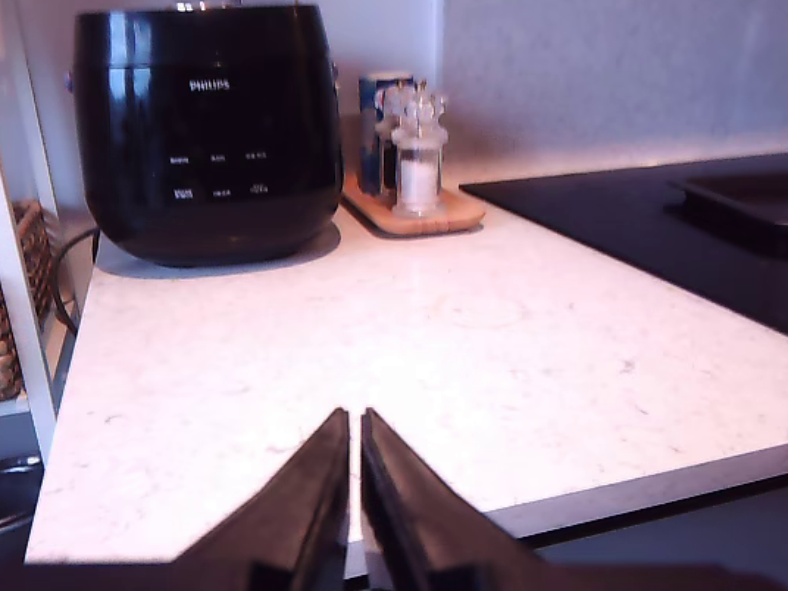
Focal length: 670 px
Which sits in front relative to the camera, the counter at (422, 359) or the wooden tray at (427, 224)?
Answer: The counter
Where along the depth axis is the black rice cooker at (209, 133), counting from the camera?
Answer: ~21.6 inches
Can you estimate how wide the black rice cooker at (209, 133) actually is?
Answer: ~8.7 inches
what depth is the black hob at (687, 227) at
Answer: ~28.0 inches
